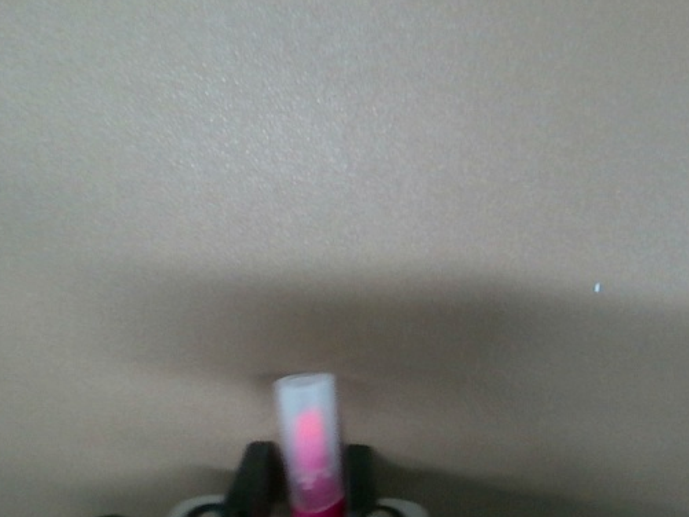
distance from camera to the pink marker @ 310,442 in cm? 13.4 centimeters
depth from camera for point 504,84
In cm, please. 14.3 centimeters
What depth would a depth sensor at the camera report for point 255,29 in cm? 14.3 centimeters
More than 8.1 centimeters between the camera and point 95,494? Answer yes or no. yes
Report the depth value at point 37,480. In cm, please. 15.4 centimeters
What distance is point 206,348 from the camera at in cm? 15.0 centimeters
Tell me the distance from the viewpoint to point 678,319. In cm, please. 14.7 centimeters
